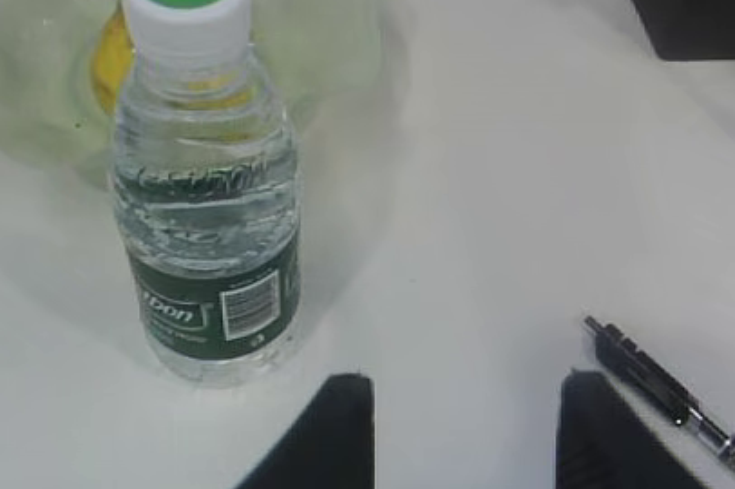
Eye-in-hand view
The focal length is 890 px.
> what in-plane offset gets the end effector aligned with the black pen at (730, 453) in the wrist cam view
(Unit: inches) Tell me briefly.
I'd say 4.2 inches right and 5.8 inches down.
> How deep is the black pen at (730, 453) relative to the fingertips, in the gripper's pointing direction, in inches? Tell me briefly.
7.7 inches ahead.
